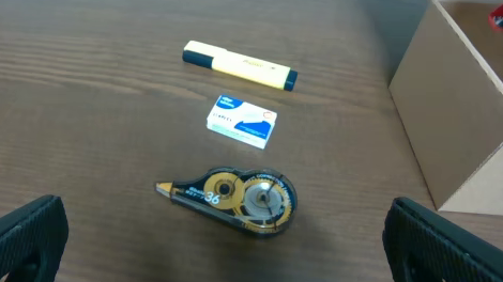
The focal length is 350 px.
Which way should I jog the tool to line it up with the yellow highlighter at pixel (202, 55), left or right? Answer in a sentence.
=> To grasp the yellow highlighter at pixel (202, 55), the jaws have to slide left.
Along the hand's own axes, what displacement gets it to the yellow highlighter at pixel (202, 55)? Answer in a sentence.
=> Measured from the fingertips in gripper coordinates, the yellow highlighter at pixel (202, 55) lies 2.0 centimeters left, 4.7 centimeters down and 26.1 centimeters forward.
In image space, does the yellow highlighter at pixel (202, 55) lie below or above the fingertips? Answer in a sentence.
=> In the camera image, the yellow highlighter at pixel (202, 55) is above the fingertips.
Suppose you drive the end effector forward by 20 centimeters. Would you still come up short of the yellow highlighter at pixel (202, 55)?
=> yep
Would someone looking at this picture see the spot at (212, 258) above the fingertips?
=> Nope.
